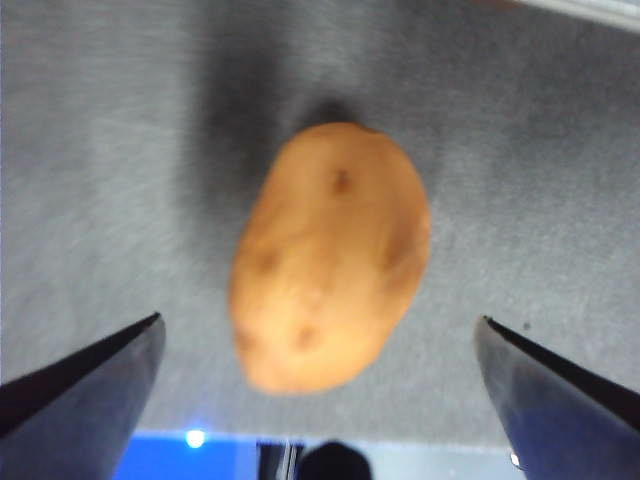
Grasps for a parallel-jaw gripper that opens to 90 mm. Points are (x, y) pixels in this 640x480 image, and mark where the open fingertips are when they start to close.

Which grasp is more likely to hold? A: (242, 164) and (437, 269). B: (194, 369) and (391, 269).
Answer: A

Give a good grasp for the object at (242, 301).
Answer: [[217, 207], [426, 296]]

